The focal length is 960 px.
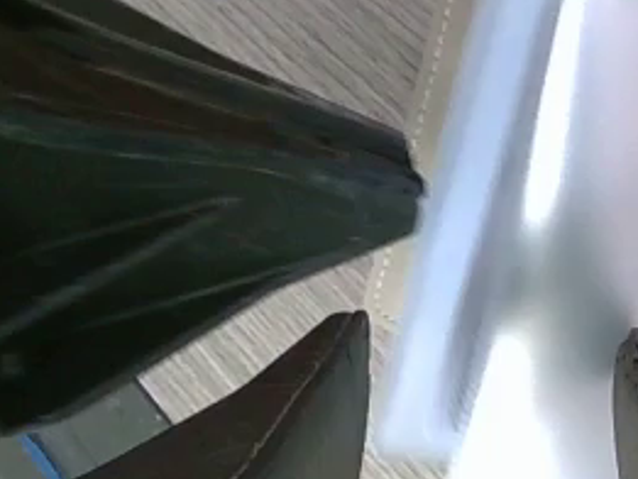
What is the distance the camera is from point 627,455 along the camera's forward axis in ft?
0.412

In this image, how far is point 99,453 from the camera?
0.324 metres

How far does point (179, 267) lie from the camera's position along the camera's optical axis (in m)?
0.163

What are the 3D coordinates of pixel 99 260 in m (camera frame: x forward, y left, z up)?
(0.153, 0.032, -0.003)

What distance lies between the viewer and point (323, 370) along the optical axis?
0.121 meters

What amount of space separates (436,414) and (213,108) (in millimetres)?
68

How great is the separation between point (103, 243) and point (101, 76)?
2.7 cm

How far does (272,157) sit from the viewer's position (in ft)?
0.496

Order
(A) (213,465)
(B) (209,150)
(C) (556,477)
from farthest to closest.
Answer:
(C) (556,477), (B) (209,150), (A) (213,465)

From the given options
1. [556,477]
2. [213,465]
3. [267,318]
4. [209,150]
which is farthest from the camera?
[267,318]

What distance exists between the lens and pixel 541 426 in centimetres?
16.3

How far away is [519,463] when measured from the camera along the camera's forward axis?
0.551 feet

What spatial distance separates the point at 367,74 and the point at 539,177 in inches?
3.28

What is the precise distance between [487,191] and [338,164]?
0.98 inches

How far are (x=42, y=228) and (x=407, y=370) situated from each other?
0.067 m

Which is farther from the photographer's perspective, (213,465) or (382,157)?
(382,157)

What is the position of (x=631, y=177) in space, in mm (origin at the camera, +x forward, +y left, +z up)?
(145, -49, 10)

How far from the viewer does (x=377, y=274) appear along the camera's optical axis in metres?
0.230

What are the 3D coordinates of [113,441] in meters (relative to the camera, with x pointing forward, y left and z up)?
(0.317, 0.063, -0.063)

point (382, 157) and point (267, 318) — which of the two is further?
point (267, 318)

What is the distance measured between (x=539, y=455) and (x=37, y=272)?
0.087m

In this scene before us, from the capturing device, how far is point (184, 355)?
0.942 feet
